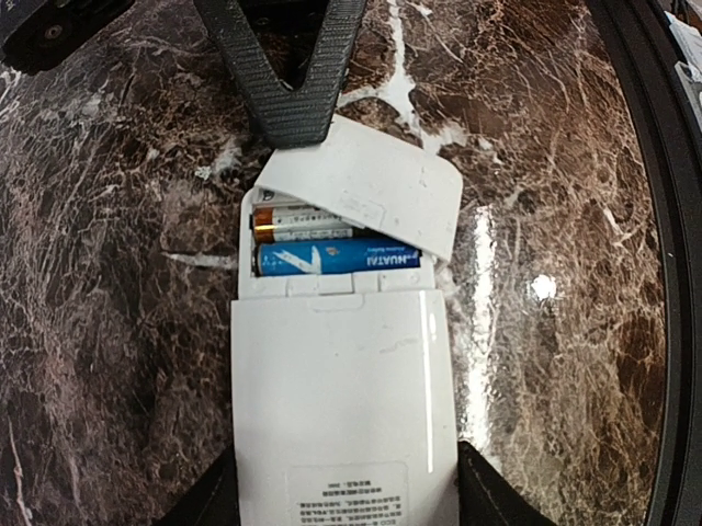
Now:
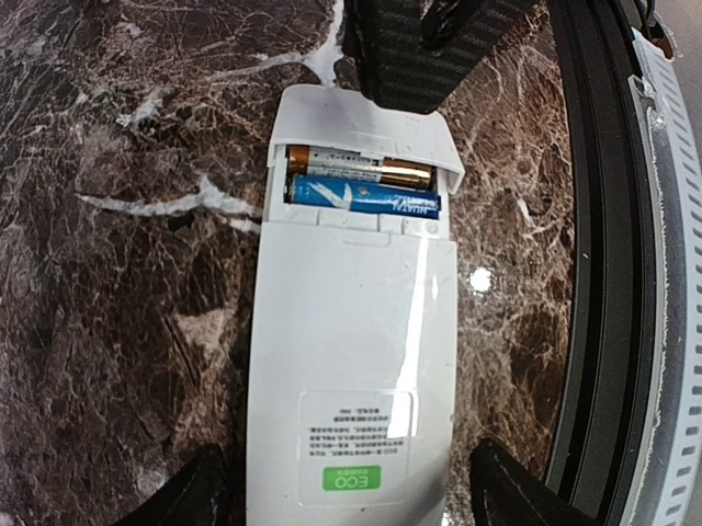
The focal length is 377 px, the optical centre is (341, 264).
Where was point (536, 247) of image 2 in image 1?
[627, 253]
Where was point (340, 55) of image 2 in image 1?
[412, 84]
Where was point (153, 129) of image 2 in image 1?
[236, 180]
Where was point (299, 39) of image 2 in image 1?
[369, 73]
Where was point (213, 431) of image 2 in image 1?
hidden
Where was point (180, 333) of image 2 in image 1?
hidden
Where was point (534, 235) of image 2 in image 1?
[623, 242]
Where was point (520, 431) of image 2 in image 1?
[631, 437]
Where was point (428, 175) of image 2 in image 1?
moved
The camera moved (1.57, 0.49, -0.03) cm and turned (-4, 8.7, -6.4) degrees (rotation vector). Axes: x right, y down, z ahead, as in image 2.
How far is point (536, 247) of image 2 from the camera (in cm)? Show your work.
In image 1: (627, 253)
Lens distortion: too large to triangulate
Depth: about 12.6 cm
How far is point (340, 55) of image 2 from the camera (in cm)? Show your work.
In image 1: (412, 84)
Lens distortion: too large to triangulate
Depth: about 12.9 cm
